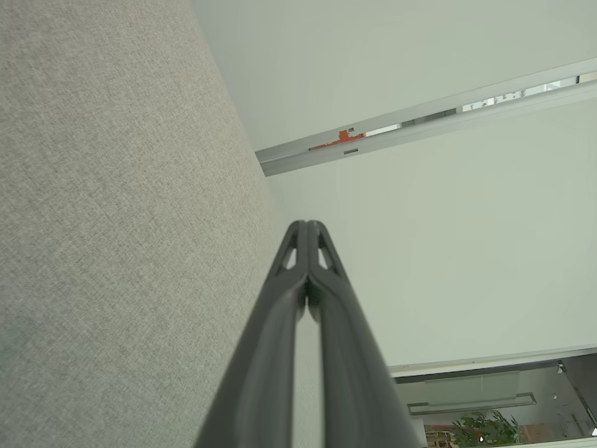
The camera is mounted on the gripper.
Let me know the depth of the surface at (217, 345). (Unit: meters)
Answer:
About 0.256m.
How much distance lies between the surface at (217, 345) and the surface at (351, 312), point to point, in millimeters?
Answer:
About 218mm.
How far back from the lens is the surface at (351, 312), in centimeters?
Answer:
About 7.0cm.
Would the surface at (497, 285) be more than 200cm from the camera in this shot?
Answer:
No.
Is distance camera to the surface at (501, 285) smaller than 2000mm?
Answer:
Yes.
